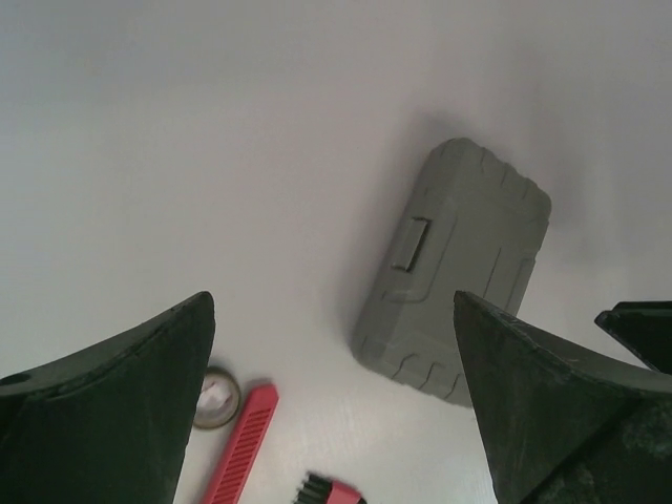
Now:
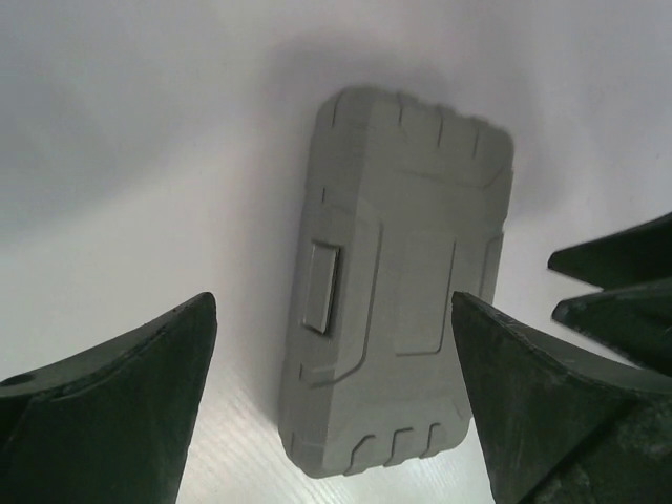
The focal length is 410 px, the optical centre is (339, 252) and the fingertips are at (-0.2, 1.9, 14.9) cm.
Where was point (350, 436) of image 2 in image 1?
[404, 346]
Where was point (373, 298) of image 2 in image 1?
[441, 260]
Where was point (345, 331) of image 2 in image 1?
[420, 274]
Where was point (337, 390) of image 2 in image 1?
[405, 309]
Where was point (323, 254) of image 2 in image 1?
[418, 223]
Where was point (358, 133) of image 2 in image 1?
[455, 161]
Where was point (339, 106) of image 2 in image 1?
[447, 146]
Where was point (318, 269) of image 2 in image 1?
[412, 232]
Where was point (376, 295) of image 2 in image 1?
[443, 259]
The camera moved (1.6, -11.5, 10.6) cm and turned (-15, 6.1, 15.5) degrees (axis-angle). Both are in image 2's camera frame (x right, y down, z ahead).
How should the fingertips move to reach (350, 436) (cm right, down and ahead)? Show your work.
Same point in image 1: (404, 346)
Lens distortion: small
With the camera's turn undone = (404, 346) rotated by (15, -6.1, -15.5) degrees = (367, 224)
Disparity in y = 224 - 436 = -212 px
Pixels from centre = 224 - 252 = -28 px
Depth = (focal length · move down - pixels from centre · move ahead) / disparity = (410 · (-11.5) - (-28) · 10.6) / (-212) = (-4715 - (-296.8)) / (-212) = -4418.2 / (-212) = 20.8 cm
Right of the camera = (x - centre x) · depth / focal length = (350 - 339) · 20.8 / 410 = 0.6 cm
Down from the camera = (y - centre y) · depth / focal length = (436 - 252) · 20.8 / 410 = 9.3 cm
Offset = (right, down, depth) - fingertips = (0.6, 9.3, 20.8) - (-0.2, 1.9, 14.9) = (0.8, 7.4, 5.9) cm
Would closing now pinch that exact spot? no
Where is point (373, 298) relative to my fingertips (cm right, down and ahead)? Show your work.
Same point in image 1: (441, 260)
Lens distortion: small
With the camera's turn undone = (441, 260) rotated by (15, -6.1, -15.5) degrees = (383, 130)
Disparity in y = 130 - 298 = -168 px
Pixels from centre = 130 - 252 = -122 px
Depth = (focal length · move down - pixels from centre · move ahead) / disparity = (410 · (-11.5) - (-122) · 10.6) / (-168) = (-4715 - (-1293.2)) / (-168) = -3421.8 / (-168) = 20.4 cm
Right of the camera = (x - centre x) · depth / focal length = (373 - 339) · 20.4 / 410 = 1.7 cm
Down from the camera = (y - centre y) · depth / focal length = (298 - 252) · 20.4 / 410 = 2.3 cm
Offset = (right, down, depth) - fingertips = (1.7, 2.3, 20.4) - (-0.2, 1.9, 14.9) = (1.9, 0.4, 5.5) cm
Would closing now pinch that exact spot? no
